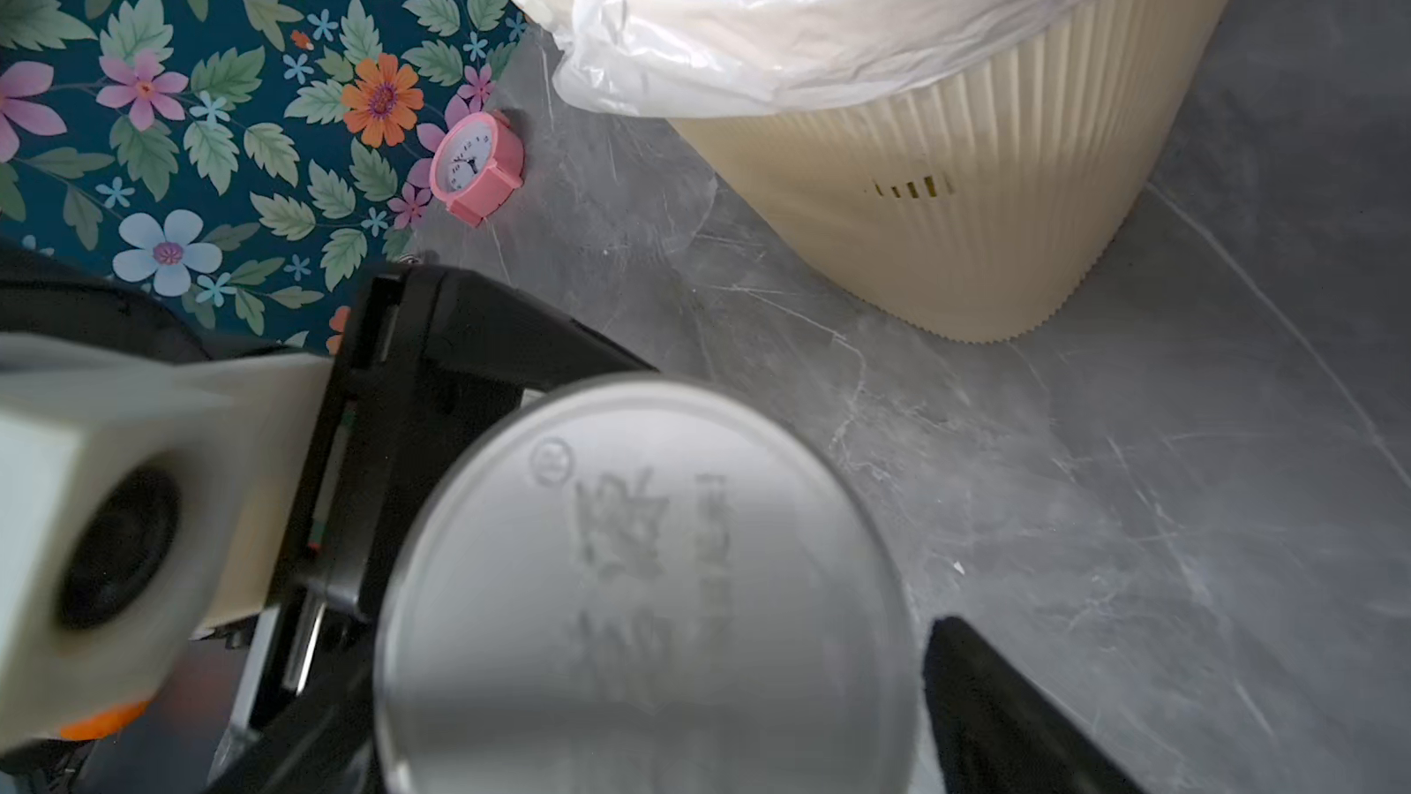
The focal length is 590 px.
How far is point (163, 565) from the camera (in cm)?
8.2
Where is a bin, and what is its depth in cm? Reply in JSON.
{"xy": [971, 237], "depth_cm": 22.7}
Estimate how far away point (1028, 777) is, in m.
0.07
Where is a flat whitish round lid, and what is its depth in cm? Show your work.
Location: (641, 623)
Edges: (381, 614), (910, 614)
Span in pixels = 910 − 381 = 529 px
Real span ≈ 6.8 cm
Distance from the camera = focal length × real span ÷ span in pixels = 590 × 6.8 ÷ 529 = 7.6 cm
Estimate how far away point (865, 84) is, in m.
0.14
